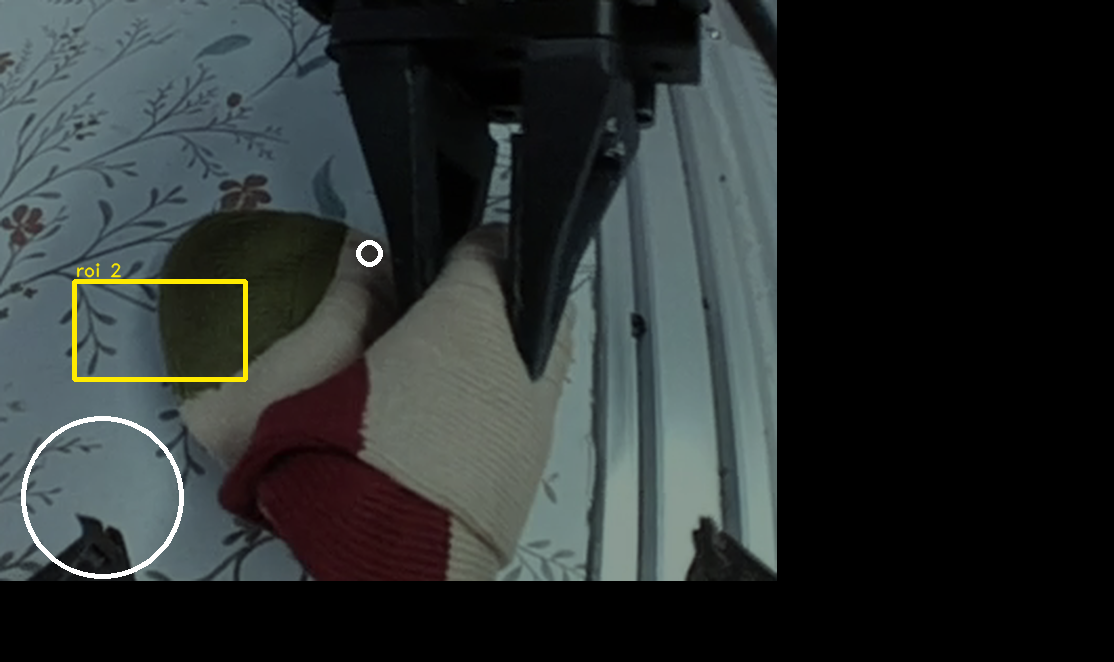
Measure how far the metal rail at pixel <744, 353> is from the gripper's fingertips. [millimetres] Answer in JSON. {"estimate_mm": 178}
